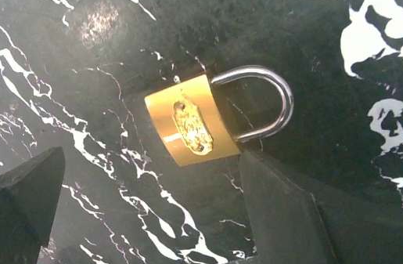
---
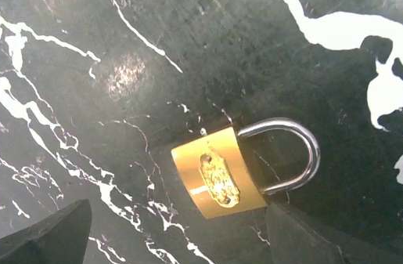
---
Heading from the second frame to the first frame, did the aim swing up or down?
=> down
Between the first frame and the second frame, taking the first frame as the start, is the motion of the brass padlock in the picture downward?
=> yes
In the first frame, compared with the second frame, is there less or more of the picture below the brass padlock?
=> more
